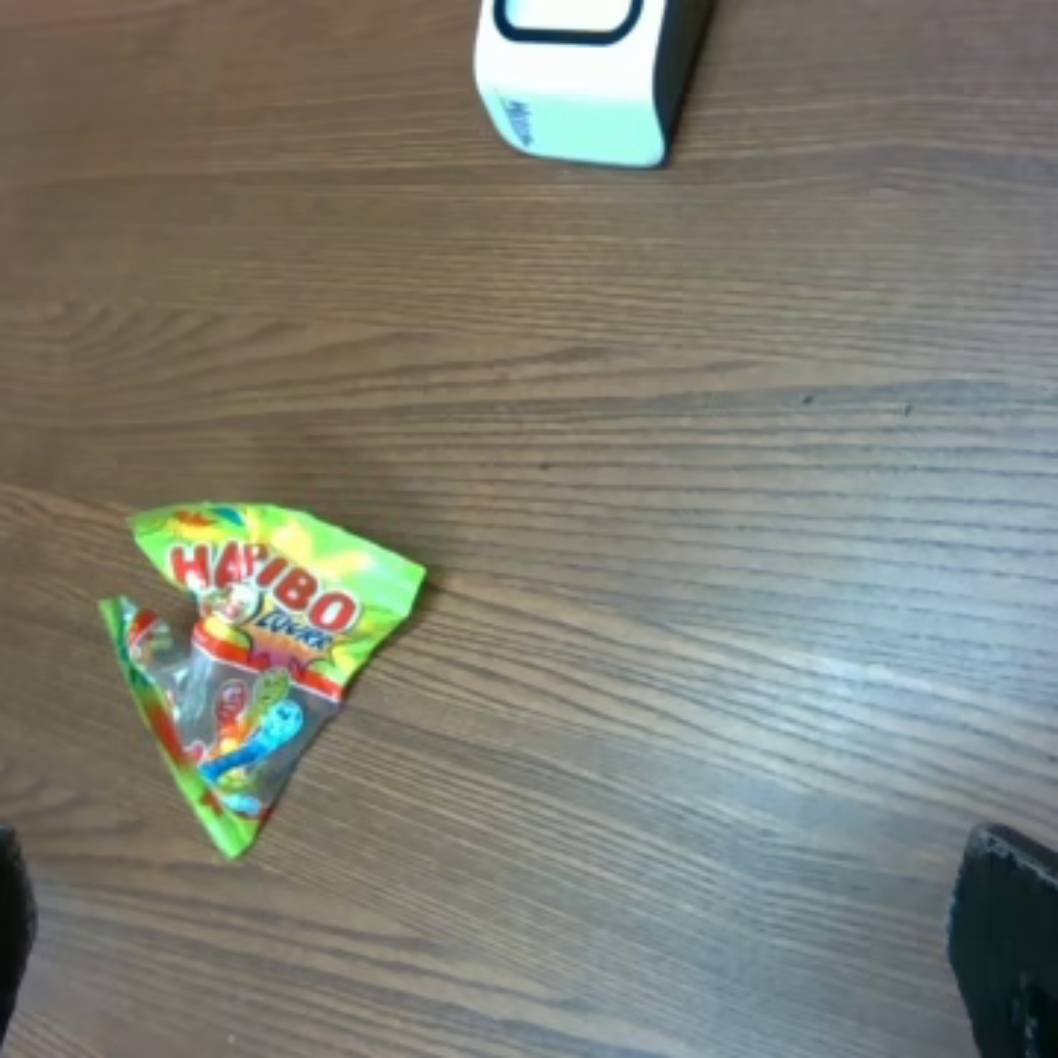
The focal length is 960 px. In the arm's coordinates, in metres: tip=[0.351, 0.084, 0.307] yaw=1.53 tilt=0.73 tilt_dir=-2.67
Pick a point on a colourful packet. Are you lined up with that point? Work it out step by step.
Colourful packet: at (301, 592)
Where the gripper would land if it went straight down: (804, 754)
Error right in the image ~ -0.216 m
Error up in the image ~ 0.069 m
Image right, in the arm's axes = (cos(yaw), sin(yaw)) = (cos(1.53), sin(1.53)) = (0.041, 0.999)
Image up, in the arm's axes = (-sin(yaw), cos(yaw)) = (-0.999, 0.041)
Move = error right * image right + error up * image up = -0.216 * (0.041, 0.999) + 0.069 * (-0.999, 0.041) = (-0.078, -0.213) m
Target = tip + move = (0.351, 0.084) + (-0.078, -0.213) = (0.273, -0.129) m
Length of the move = sqrt((-0.078)**2 + (-0.213)**2) = 0.227 m
Lined up (within 0.02 m)? 0.227 >= 0.02, so no
